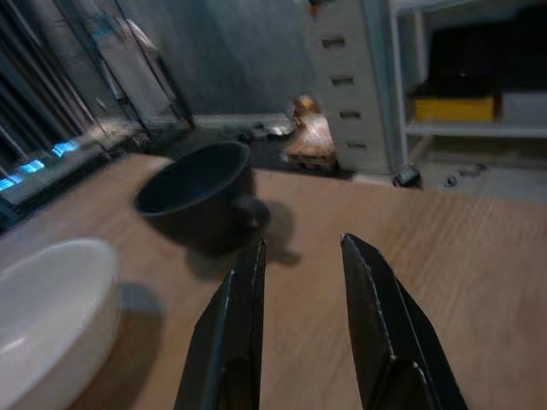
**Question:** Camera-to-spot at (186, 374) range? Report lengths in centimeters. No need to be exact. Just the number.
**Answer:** 7

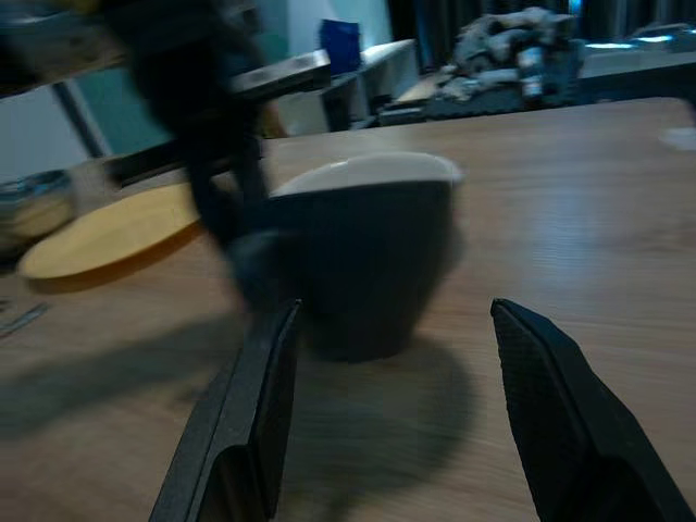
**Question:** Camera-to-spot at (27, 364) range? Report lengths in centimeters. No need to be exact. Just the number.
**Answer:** 31

